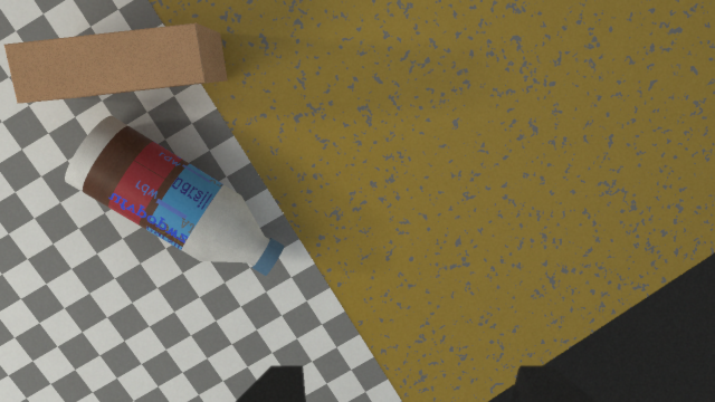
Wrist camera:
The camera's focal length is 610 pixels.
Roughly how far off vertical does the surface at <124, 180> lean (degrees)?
approximately 85°

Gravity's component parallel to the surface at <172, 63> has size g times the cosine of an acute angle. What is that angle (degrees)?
approximately 90°

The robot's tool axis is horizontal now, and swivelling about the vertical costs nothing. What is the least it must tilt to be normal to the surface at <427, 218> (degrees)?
approximately 90°

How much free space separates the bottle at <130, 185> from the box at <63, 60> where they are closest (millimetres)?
approximately 17 mm

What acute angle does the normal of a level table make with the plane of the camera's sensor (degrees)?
approximately 78°

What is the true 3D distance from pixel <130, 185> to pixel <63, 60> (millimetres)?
approximately 102 mm

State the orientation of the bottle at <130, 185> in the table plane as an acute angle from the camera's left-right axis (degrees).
approximately 34°

